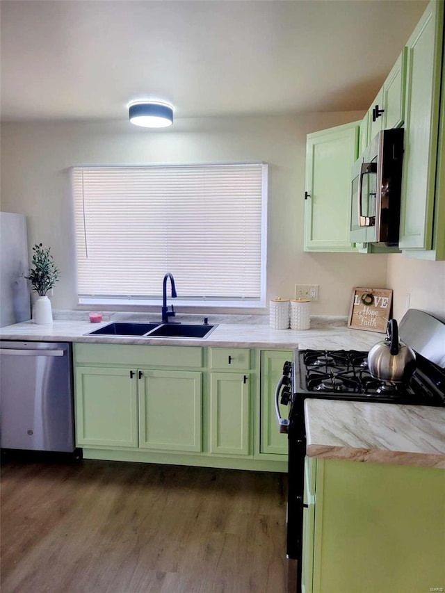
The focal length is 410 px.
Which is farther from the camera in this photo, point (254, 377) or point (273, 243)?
point (273, 243)

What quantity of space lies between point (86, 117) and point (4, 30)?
1.21 m

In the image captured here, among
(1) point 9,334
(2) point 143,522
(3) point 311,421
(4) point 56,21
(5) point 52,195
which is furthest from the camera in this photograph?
(5) point 52,195

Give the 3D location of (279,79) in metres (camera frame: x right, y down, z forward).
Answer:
(0.31, -1.18, 2.24)

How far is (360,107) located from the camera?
2.70 meters

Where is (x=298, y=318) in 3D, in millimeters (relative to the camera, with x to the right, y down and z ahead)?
(520, 147, 2807)

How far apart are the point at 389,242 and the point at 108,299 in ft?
7.53

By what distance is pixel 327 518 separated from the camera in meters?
1.20

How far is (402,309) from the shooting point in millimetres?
2445

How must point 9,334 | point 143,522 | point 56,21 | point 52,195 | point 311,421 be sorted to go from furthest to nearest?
point 52,195 → point 9,334 → point 143,522 → point 56,21 → point 311,421

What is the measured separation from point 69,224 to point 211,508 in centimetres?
226

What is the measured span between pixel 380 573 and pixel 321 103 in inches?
98.6

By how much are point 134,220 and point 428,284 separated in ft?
6.81

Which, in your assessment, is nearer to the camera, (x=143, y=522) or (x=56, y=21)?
(x=56, y=21)

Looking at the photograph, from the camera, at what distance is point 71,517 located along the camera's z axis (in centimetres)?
220

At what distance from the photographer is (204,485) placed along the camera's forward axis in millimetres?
2516

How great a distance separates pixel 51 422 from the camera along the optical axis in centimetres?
268

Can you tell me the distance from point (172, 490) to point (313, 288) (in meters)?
1.63

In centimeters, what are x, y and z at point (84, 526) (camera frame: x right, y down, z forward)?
(-71, 119, 213)

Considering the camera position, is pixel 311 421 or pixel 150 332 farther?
pixel 150 332

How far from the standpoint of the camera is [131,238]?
3.14m

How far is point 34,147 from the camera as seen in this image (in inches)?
124

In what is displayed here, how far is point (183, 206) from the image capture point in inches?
121
